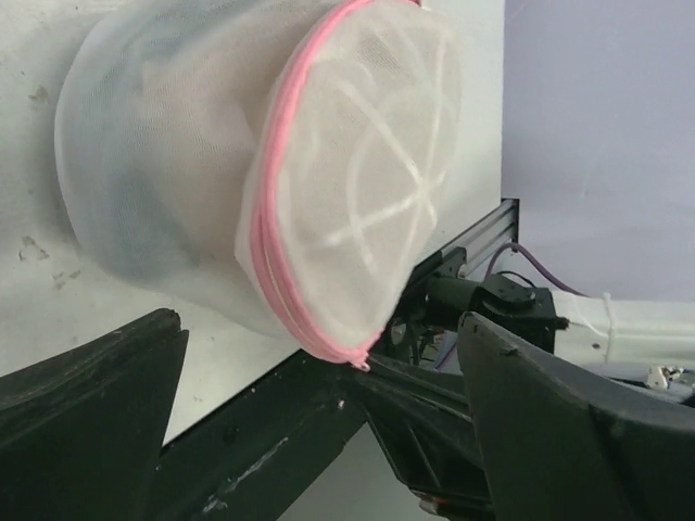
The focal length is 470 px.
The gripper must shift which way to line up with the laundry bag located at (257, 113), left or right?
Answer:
Left
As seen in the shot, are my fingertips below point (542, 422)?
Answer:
No
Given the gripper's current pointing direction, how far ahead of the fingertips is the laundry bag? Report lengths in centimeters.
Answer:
6.5 centimeters
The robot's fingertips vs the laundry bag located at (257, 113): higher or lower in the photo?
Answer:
Lower
